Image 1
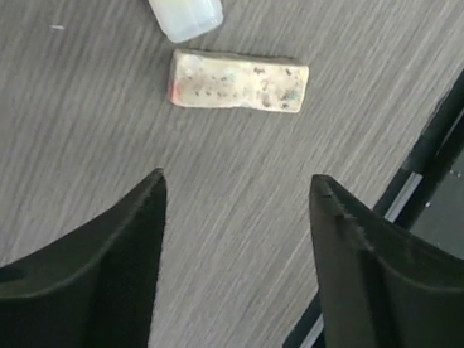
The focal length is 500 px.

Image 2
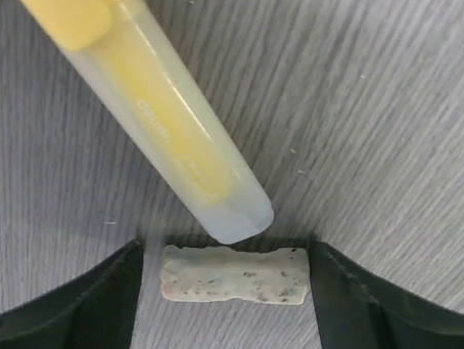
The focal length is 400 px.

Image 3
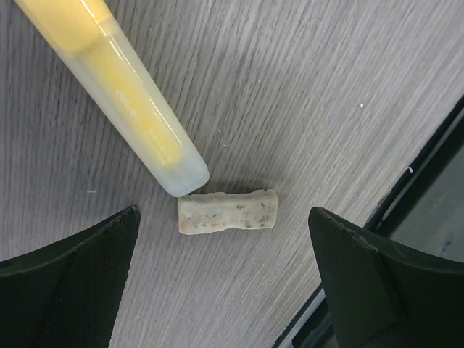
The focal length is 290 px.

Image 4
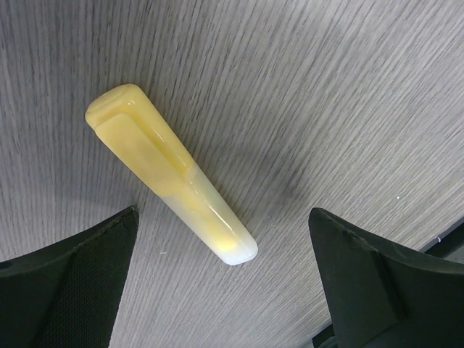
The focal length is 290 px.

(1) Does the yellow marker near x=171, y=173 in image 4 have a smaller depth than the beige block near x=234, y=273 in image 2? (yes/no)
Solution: Yes
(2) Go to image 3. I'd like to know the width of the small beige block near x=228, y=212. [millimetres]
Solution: 19
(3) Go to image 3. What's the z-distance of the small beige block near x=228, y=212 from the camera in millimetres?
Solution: 150
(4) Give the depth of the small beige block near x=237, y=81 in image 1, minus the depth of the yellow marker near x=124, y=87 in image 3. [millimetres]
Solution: 86
